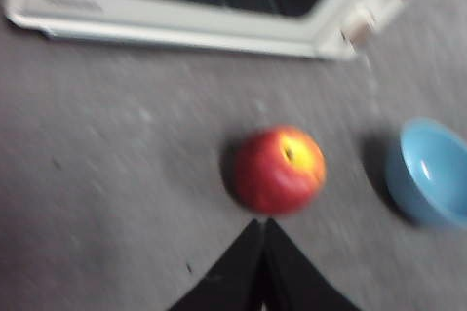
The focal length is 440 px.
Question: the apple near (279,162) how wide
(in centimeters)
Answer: About 8 centimeters across.

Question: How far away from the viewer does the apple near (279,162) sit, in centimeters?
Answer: The camera is 35 centimeters from the apple near (279,162).

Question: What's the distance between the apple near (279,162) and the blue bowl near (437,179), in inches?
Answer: Roughly 10 inches in a straight line.

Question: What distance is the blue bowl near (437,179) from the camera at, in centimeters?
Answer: 51 centimeters, roughly.

